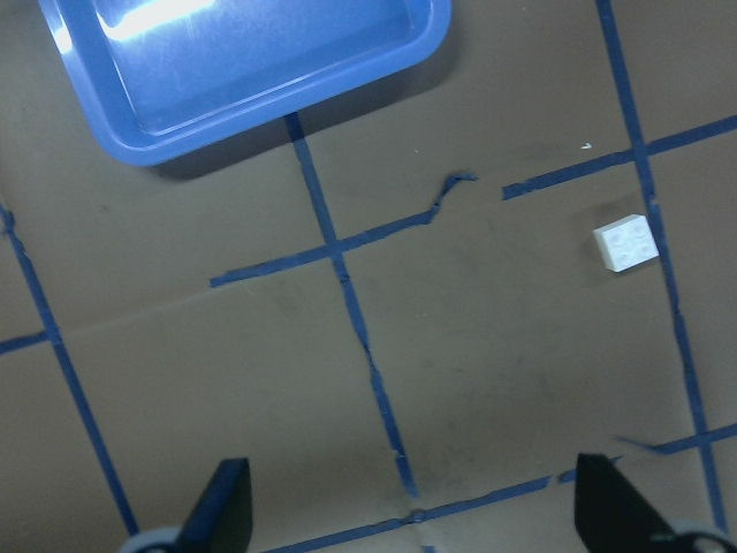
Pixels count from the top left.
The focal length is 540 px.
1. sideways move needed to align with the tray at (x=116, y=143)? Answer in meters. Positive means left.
0.191
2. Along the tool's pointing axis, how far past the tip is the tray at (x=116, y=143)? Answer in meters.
0.231
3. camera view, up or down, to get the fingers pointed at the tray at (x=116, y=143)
up
